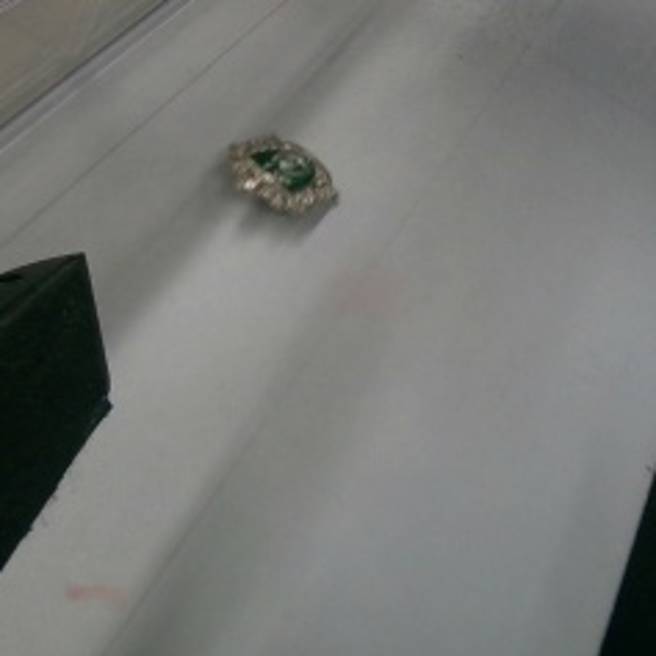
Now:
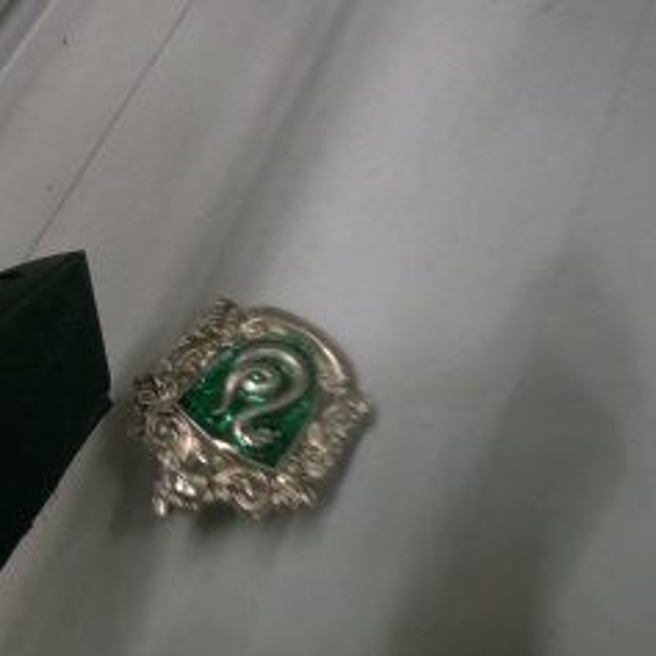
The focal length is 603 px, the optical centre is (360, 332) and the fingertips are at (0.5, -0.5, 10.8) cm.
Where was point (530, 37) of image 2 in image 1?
[449, 67]
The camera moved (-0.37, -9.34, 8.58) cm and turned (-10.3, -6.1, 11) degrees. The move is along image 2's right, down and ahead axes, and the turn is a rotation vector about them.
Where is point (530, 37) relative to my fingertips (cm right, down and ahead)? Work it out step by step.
Match in image 1: (449, 67)
Lens distortion: small
Without the rotation = (449, 67) rotated by (10.3, 6.1, -11) degrees = (458, -102)
Shift in y = -102 - 37 = -139 px
Pixels from centre = -102 - 332 = -434 px
Depth = (focal length × move down - pixels from centre × move ahead) / shift = (603 × (-9.34) - (-434) × 8.58) / (-139) = (-5632.02 - (-3723.72)) / (-139) = -1908.3 / (-139) = 13.7 cm
Right of the camera = (x - centre x) × depth / focal length = (530 - 360) × 13.7 / 603 = 3.9 cm
Down from the camera = (y - centre y) × depth / focal length = (37 - 332) × 13.7 / 603 = -6.7 cm
From the fingertips = (right, down, depth) - fingertips = (3.9, -6.7, 13.7) - (0.5, -0.5, 10.8) = (3.4, -6.2, 2.9) cm
Between the fingers? no
